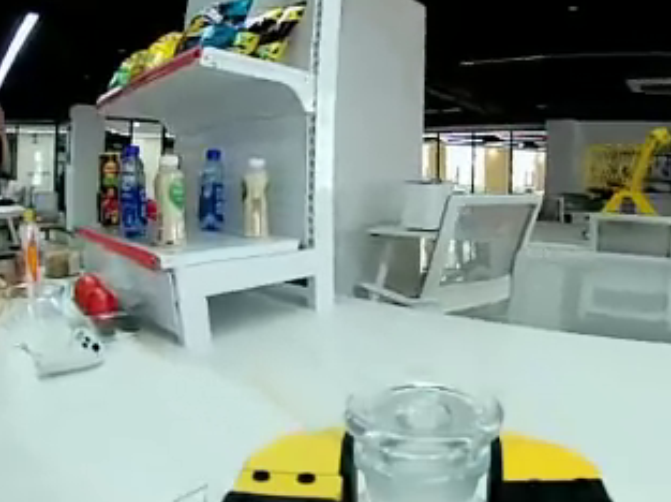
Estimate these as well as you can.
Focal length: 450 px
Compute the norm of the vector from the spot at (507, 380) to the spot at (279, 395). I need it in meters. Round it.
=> 0.34 meters
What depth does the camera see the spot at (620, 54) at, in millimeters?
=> 3931 millimeters
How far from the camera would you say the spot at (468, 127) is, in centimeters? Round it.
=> 549 centimeters
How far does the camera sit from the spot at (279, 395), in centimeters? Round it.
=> 63 centimeters
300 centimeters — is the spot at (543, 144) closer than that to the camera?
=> nope
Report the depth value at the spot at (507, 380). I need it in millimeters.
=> 643 millimeters
